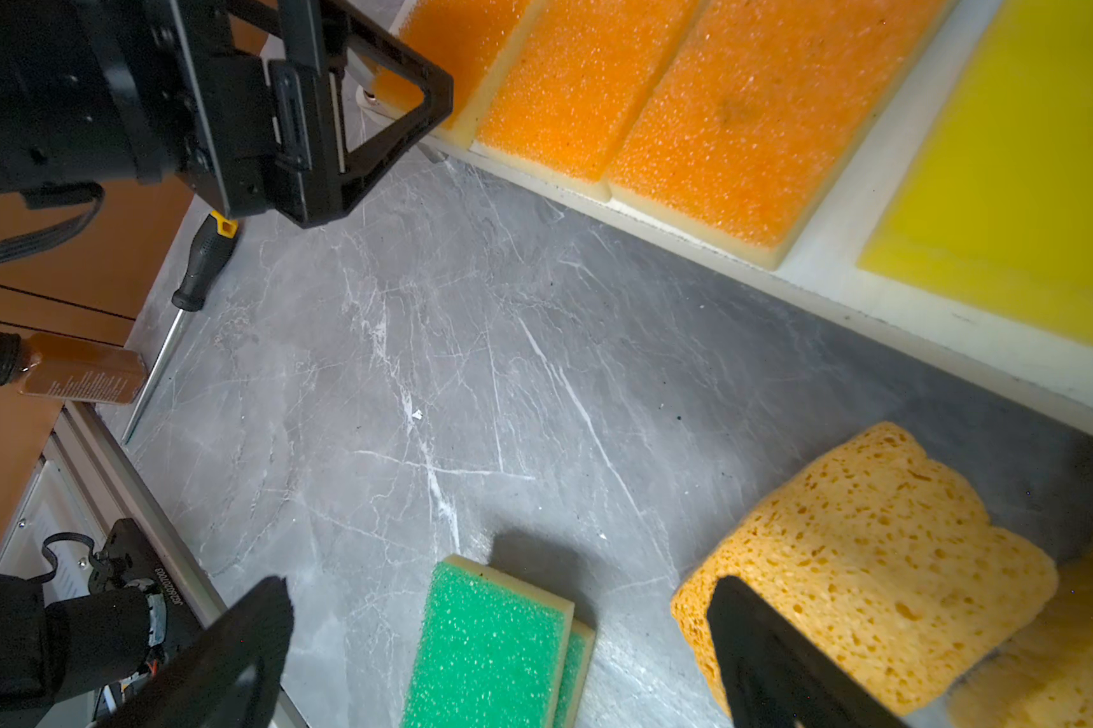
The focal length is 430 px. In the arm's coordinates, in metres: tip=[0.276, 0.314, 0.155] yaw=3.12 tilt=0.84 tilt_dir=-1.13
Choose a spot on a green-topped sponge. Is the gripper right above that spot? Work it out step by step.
Green-topped sponge: at (581, 643)
Going straight down, the gripper lands at: (625, 529)
Gap right in the image: about -0.021 m
Gap up in the image: about -0.046 m
Image right, in the arm's axes = (cos(yaw), sin(yaw)) = (cos(3.12), sin(3.12)) = (-1.000, 0.022)
Image up, in the arm's axes = (-sin(yaw), cos(yaw)) = (-0.022, -1.000)
Move = gap right * image right + gap up * image up = -0.021 * (-1.000, 0.022) + (-0.046) * (-0.022, -1.000) = (0.022, 0.046) m
New position = tip + move = (0.276, 0.314) + (0.022, 0.046) = (0.298, 0.360) m
Distance to move = sqrt(0.022^2 + 0.046^2) = 0.051 m
Lined up (within 0.02 m)? 0.051 >= 0.02, so no
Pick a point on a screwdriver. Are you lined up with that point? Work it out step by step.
Screwdriver: at (212, 248)
Going straight down, the gripper lands at: (625, 529)
Gap right in the image: about -0.363 m
Gap up in the image: about 0.223 m
Image right, in the arm's axes = (cos(yaw), sin(yaw)) = (cos(3.12), sin(3.12)) = (-1.000, 0.022)
Image up, in the arm's axes = (-sin(yaw), cos(yaw)) = (-0.022, -1.000)
Move = gap right * image right + gap up * image up = -0.363 * (-1.000, 0.022) + 0.223 * (-0.022, -1.000) = (0.358, -0.231) m
New position = tip + move = (0.276, 0.314) + (0.358, -0.231) = (0.634, 0.083) m
Distance to move = sqrt(0.358^2 + (-0.231)^2) = 0.426 m
Lined up (within 0.02 m)? 0.426 >= 0.02, so no
